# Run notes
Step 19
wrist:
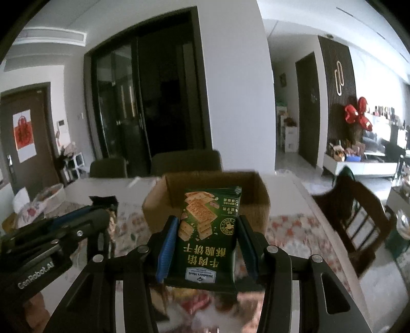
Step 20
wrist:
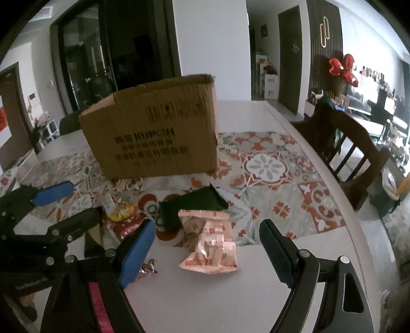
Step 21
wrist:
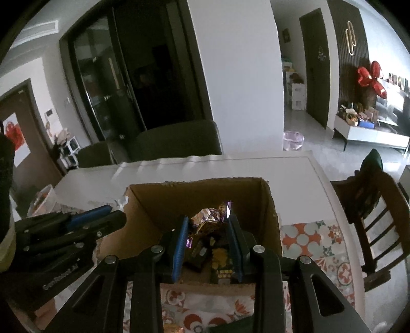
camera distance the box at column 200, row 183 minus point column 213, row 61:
-69.0 cm.
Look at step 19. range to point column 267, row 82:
112.6 cm.
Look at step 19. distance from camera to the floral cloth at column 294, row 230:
35.6 cm.
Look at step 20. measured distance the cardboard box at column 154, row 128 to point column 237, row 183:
15.4 cm.
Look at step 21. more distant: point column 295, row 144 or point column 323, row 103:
Point column 323, row 103.
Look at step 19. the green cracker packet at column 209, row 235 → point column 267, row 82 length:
143.3 cm.
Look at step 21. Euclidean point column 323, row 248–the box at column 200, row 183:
28.2 cm.
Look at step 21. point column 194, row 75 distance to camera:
112.3 cm.
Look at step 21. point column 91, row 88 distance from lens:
120.5 cm.
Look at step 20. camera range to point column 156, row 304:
12.4 cm.
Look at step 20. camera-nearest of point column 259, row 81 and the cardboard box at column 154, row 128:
The cardboard box at column 154, row 128.
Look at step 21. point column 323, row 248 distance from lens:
23.4 cm.
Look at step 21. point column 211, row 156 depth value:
56.3 cm.
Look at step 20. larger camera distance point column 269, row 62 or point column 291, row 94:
Point column 269, row 62.
